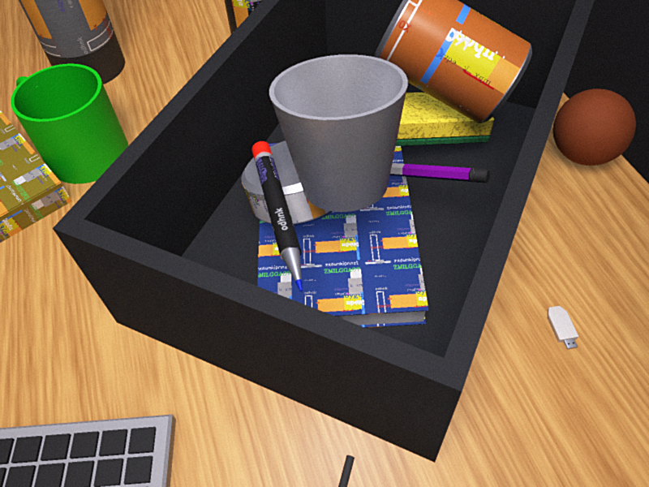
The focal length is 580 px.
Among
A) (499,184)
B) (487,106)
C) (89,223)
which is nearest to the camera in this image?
(89,223)

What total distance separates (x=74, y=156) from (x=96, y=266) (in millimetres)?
185

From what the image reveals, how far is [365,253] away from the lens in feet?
1.484

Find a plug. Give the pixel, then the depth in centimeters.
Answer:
(562, 326), 42.8 centimeters

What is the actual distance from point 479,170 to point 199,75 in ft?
0.737

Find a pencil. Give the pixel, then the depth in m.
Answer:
[440, 172], 0.452 m

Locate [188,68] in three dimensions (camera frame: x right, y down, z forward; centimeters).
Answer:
(-15.1, -19.5, 64.3)

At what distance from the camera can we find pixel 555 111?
400 millimetres

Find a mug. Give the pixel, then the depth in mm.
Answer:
[74, 134], 499 mm

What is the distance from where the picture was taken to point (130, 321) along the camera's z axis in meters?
0.434

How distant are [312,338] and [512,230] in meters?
0.134

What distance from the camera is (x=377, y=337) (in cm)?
30.3

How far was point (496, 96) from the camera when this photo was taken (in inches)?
17.90

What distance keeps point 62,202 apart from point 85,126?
0.248ft

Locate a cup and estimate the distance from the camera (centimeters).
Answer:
[345,144], 34.2 centimeters

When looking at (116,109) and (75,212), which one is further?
(116,109)

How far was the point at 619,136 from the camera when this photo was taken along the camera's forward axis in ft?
1.584

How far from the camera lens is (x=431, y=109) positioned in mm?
519

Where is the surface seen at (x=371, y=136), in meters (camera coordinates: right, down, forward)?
(0.028, -0.063, 0.343)

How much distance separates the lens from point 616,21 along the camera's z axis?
82.8cm

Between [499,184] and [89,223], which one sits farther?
[499,184]
